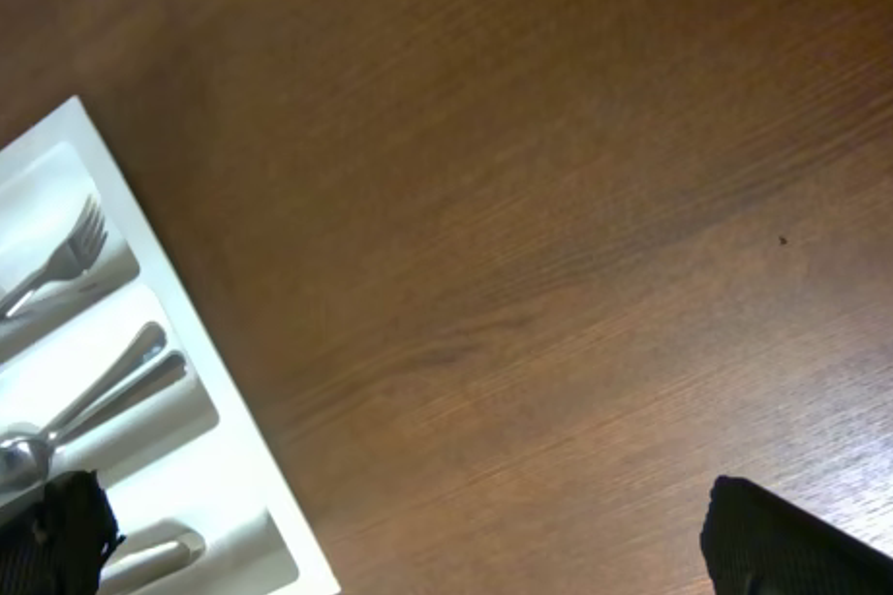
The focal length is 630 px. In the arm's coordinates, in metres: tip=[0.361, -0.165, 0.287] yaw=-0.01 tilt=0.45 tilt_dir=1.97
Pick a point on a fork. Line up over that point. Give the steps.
Fork: at (30, 287)
Spot straight below the gripper: (494, 322)
Offset right in the image ≈ -0.325 m
Offset up in the image ≈ 0.019 m
Image right, in the arm's axes = (cos(yaw), sin(yaw)) = (cos(-0.01), sin(-0.01)) = (1.000, -0.010)
Image up, in the arm's axes = (-sin(yaw), cos(yaw)) = (0.010, 1.000)
Move = offset right × image right + offset up × image up = -0.325 × (1.000, -0.010) + 0.019 × (0.010, 1.000) = (-0.325, 0.022) m
Target = tip + move = (0.361, -0.165) + (-0.325, 0.022) = (0.036, -0.143) m
Distance to move = √((-0.325)² + 0.022²) = 0.326 m
Lined up before moving (within 0.02 m)? 0.326 ≥ 0.02, so no
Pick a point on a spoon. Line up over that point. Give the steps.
Spoon: at (80, 415)
Spot straight below the gripper: (494, 322)
Offset right in the image ≈ -0.287 m
Offset up in the image ≈ -0.071 m
Image right, in the arm's axes = (cos(yaw), sin(yaw)) = (cos(-0.01), sin(-0.01)) = (1.000, -0.010)
Image up, in the arm's axes = (-sin(yaw), cos(yaw)) = (0.010, 1.000)
Move = offset right × image right + offset up × image up = -0.287 × (1.000, -0.010) + (-0.071) × (0.010, 1.000) = (-0.288, -0.068) m
Target = tip + move = (0.361, -0.165) + (-0.288, -0.068) = (0.073, -0.233) m
Distance to move = √((-0.288)² + (-0.068)²) = 0.296 m
Lined up before moving (within 0.02 m)? 0.296 ≥ 0.02, so no
